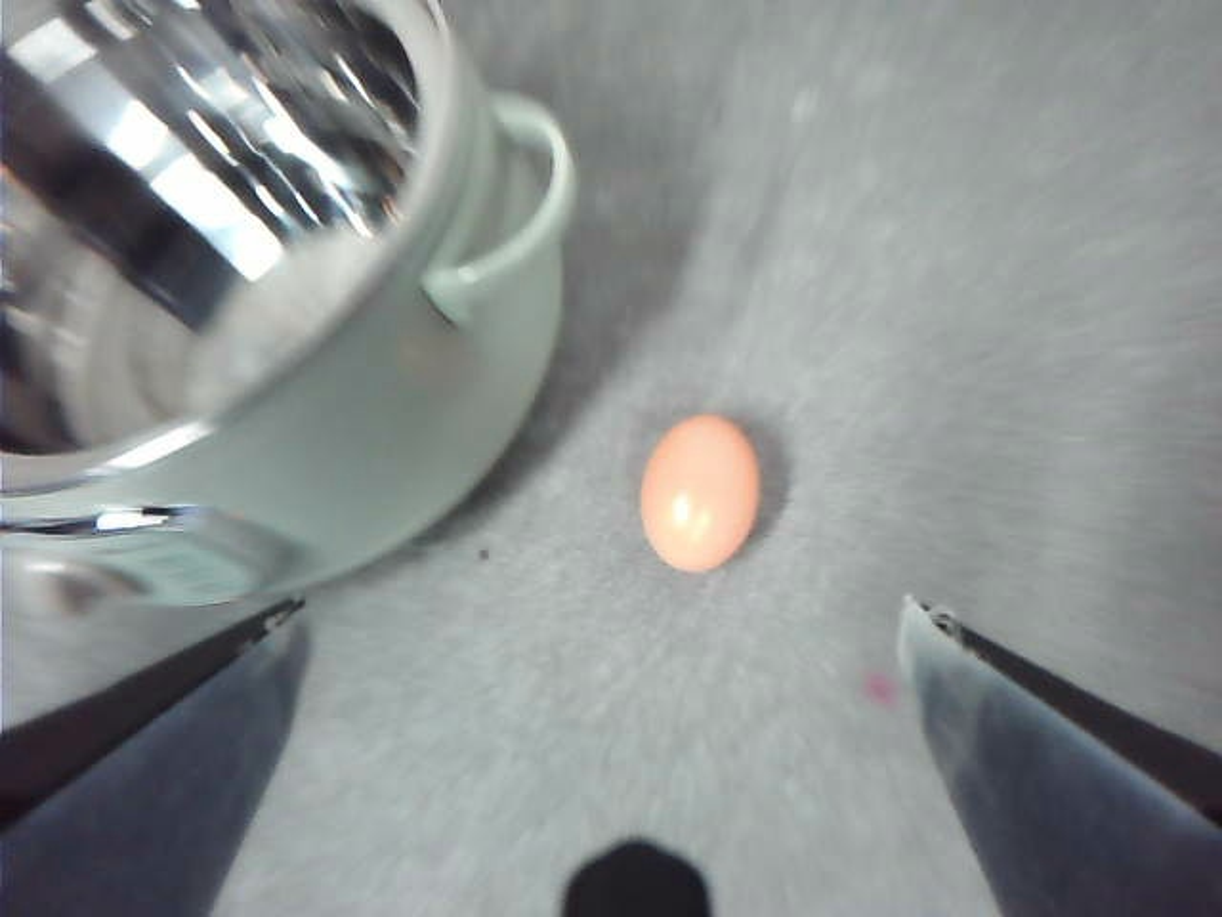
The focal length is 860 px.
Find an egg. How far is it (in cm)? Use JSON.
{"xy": [699, 493], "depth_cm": 30.2}
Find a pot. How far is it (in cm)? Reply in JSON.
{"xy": [247, 287], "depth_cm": 40.0}
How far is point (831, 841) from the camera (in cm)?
28.3
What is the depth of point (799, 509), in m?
0.328
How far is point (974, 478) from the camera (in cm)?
31.7
